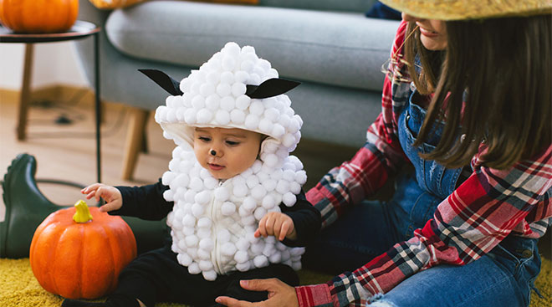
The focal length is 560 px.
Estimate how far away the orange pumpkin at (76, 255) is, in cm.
104.0
